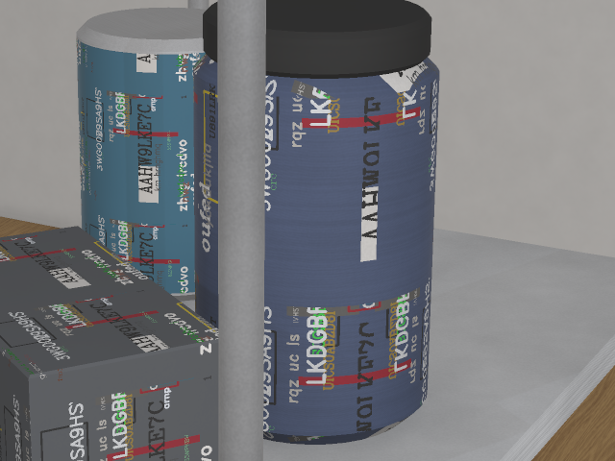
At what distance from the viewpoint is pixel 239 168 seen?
37.3 cm

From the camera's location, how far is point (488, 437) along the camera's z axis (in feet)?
1.950

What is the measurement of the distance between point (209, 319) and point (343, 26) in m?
0.111

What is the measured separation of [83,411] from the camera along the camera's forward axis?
1.594 ft

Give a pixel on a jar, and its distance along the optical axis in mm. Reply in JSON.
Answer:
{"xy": [334, 212], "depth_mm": 555}

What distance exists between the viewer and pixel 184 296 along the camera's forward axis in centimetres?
71.2

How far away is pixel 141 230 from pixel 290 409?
15.2cm

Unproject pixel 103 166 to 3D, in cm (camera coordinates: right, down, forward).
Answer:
(-8.3, -2.6, 70.2)

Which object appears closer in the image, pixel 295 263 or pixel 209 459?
pixel 209 459

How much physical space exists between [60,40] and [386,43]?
3.426 m

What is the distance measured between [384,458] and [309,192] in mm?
95

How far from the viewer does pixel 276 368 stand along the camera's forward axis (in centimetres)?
57.4

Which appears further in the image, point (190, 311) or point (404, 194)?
point (404, 194)

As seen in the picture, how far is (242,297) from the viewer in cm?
38.3

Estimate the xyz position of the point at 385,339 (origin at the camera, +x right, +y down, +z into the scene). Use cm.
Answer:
(2.6, 3.6, 57.7)

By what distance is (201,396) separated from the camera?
50.4 cm

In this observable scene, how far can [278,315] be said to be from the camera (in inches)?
22.35

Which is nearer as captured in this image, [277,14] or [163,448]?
[163,448]
